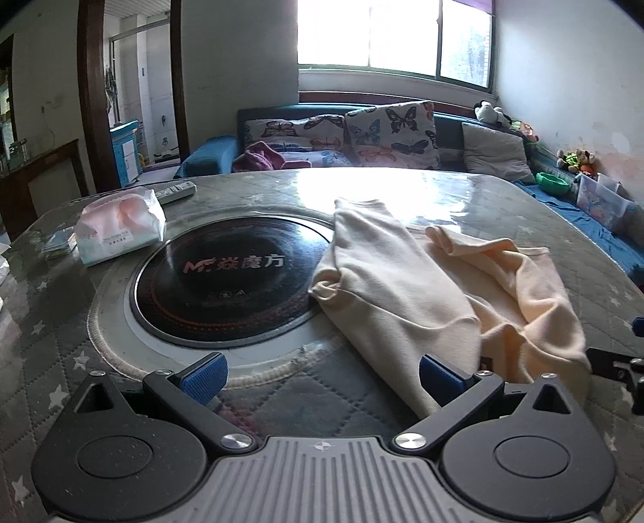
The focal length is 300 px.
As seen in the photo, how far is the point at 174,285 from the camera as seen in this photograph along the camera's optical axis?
28.3 centimetres

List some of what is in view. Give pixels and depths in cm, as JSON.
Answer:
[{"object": "remote", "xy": [175, 191], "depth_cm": 45.7}, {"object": "black round hob", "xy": [226, 281], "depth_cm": 28.9}, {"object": "tissue pack", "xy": [121, 227], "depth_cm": 30.1}]

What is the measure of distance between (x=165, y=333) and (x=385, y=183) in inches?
17.63

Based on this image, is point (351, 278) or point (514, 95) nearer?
point (351, 278)

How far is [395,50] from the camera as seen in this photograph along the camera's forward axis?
6.769ft

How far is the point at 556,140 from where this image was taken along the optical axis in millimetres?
1677

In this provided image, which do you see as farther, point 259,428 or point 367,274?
point 367,274

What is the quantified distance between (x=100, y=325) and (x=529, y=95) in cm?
315.7

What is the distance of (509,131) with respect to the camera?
181.4 centimetres

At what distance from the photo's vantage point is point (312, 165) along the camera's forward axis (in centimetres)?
149.2

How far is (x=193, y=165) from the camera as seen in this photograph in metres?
1.119

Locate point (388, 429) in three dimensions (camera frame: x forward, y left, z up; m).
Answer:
(0.168, -0.040, -0.090)

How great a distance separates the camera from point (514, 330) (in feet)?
0.549

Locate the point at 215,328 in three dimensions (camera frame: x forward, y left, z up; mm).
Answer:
(239, 91, -37)

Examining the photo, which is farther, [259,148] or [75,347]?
[259,148]

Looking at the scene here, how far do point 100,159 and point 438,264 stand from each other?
2468 millimetres

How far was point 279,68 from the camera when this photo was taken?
1.541 meters

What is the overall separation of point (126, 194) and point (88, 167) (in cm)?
218.7
